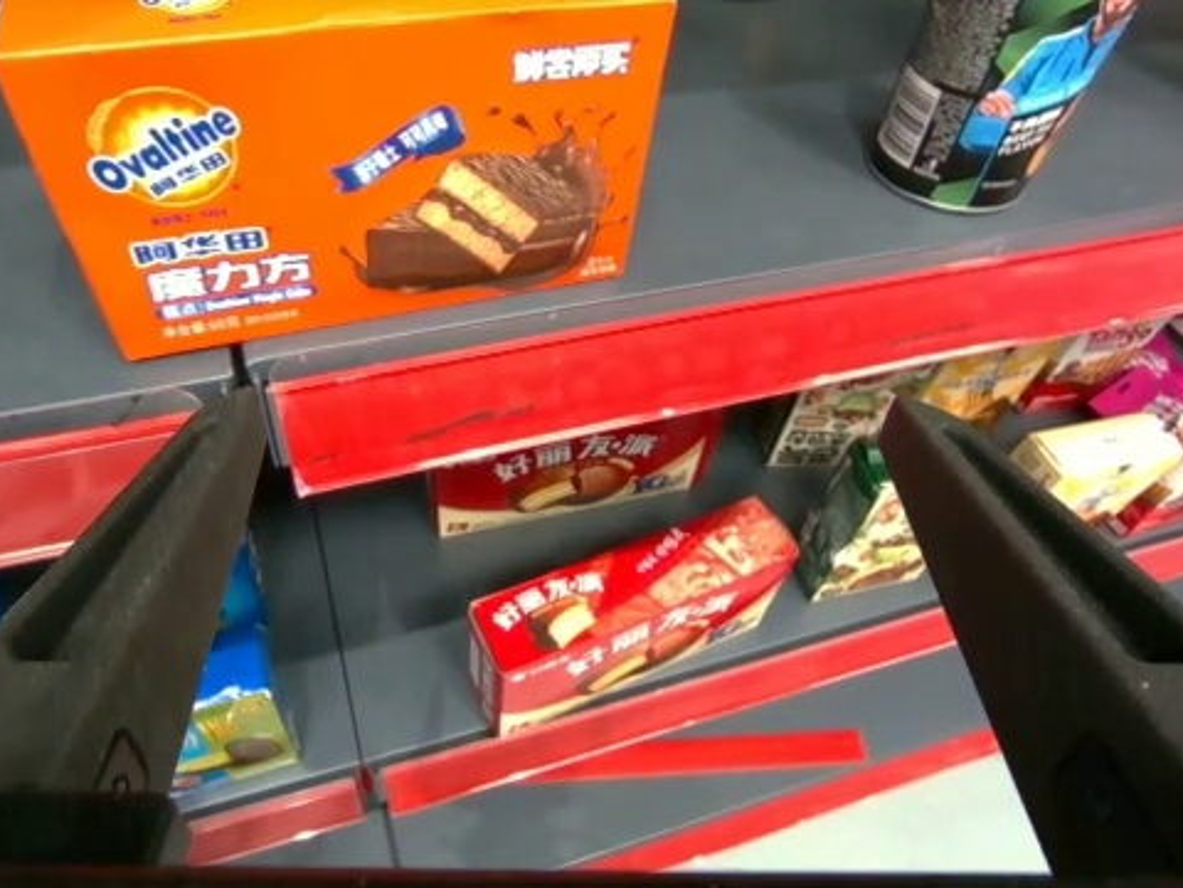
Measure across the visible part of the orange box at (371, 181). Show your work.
Actual size ≈ 18.1 cm
Edge pixels: (40, 181), (642, 181)
Size in the image = 642 - 40 = 602 px
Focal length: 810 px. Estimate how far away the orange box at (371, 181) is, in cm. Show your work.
Depth = focal length * actual size / size in the image = 810 * 18.1 / 602 = 24.4 cm
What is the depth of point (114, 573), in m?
0.085
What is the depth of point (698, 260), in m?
0.314
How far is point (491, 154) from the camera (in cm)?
25.0
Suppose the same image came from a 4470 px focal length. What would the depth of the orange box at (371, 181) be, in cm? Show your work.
Depth = focal length * actual size / size in the image = 4470 * 18.1 / 602 = 134.4 cm
